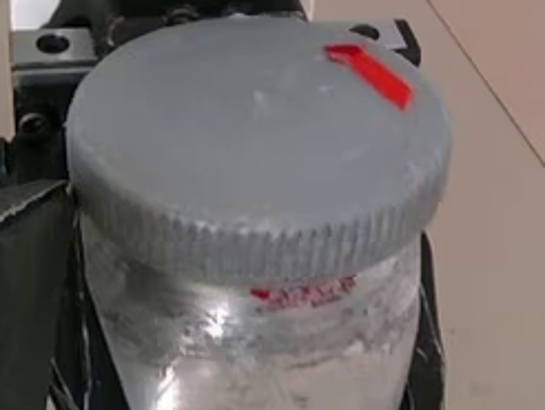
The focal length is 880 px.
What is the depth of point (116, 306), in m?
0.104
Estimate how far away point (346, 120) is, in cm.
10.4
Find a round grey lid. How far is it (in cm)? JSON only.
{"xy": [238, 156], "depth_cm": 9.7}
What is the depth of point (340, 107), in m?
0.106
